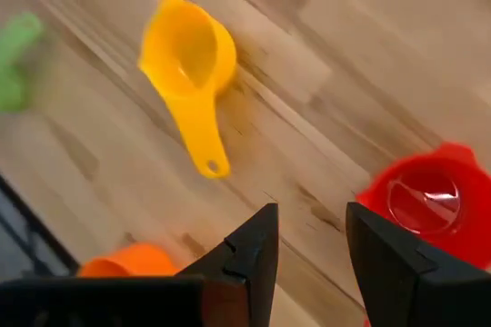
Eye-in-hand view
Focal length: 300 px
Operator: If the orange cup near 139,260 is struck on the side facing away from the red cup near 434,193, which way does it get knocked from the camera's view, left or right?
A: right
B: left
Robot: A
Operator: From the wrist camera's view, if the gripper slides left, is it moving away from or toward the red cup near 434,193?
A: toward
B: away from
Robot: B
